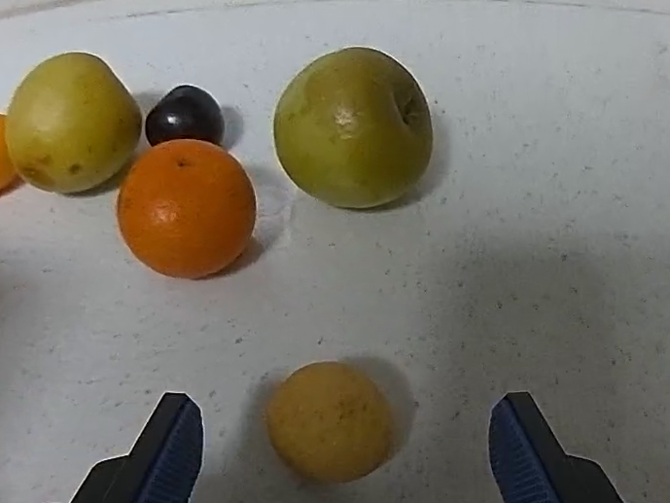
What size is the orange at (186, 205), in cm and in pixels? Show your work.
True span: about 3.9 cm
Opposite edges: (186, 140), (186, 277)
Span in pixels = 277 - 140 = 137 px
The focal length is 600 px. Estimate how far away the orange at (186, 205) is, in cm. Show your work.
Distance from the camera = focal length * true span / span in pixels = 600 * 3.9 / 137 = 17.1 cm
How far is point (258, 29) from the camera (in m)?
0.273
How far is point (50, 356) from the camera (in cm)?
16.1
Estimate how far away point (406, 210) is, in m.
0.193
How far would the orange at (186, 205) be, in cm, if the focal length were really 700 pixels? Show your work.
Distance from the camera = focal length * true span / span in pixels = 700 * 3.9 / 137 = 19.9 cm
